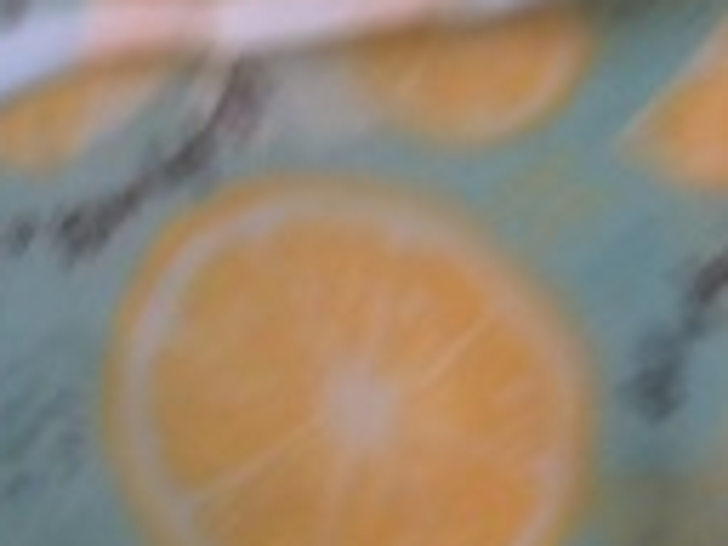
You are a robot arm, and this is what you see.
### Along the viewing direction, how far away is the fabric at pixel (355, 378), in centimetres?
13.0 centimetres

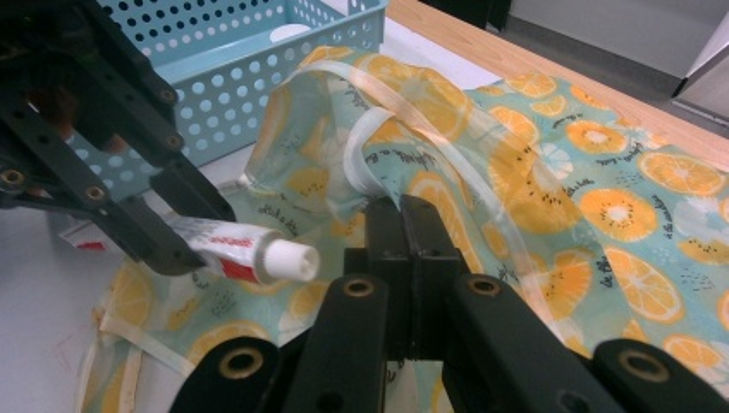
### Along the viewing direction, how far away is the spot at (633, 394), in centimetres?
5.1 centimetres

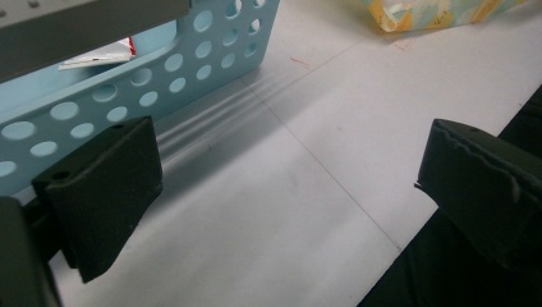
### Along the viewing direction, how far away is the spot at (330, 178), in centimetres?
14.9 centimetres

